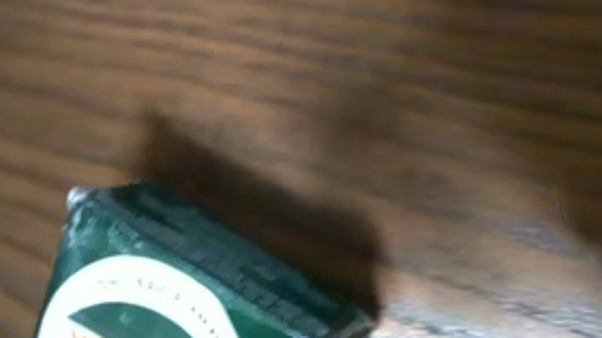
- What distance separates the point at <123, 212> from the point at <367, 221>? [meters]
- Somewhere around 0.05 meters.
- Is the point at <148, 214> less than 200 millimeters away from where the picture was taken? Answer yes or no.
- yes
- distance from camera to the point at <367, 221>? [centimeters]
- It's about 14 centimeters away.
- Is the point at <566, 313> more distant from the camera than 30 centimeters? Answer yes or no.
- no
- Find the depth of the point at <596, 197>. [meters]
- It's about 0.12 meters away.
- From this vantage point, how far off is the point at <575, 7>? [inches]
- About 5 inches.
